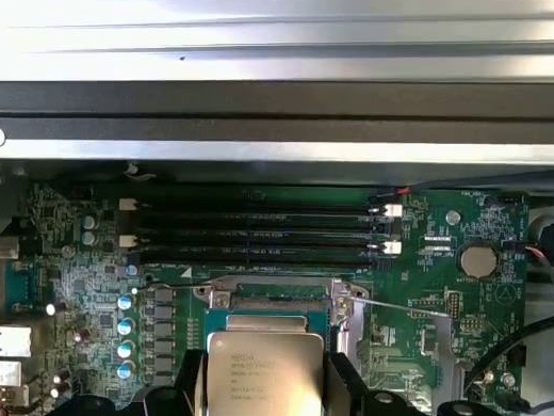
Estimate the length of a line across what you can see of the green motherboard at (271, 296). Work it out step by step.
Real span ≈ 30.8 cm
Edges: (6, 291), (524, 301)
Apparent span = √((524 − 6)² + (301 − 291)²) = 518 px
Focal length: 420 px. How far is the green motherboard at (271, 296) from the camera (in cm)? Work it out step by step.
Depth = focal length × real span ÷ apparent span = 420 × 30.8 ÷ 518 = 25.0 cm
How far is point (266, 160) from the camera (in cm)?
9.9
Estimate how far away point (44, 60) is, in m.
0.271
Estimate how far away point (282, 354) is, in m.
0.139
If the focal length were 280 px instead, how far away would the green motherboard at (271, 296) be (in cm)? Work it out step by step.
Depth = focal length × real span ÷ apparent span = 280 × 30.8 ÷ 518 = 16.6 cm
